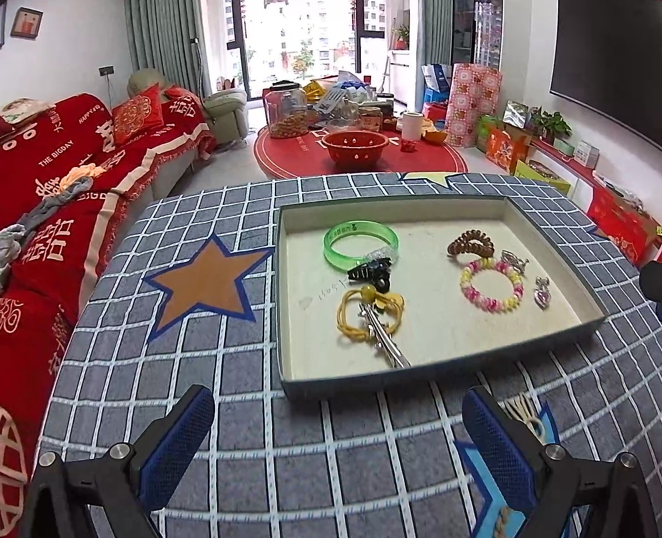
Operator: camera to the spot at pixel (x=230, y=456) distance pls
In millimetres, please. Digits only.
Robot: 159
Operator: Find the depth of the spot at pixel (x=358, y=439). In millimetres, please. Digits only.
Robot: 168
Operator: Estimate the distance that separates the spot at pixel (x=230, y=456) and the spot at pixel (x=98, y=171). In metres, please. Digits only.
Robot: 1.453
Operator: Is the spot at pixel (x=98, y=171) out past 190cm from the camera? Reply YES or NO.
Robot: NO
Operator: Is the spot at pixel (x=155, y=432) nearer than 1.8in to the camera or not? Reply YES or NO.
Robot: NO
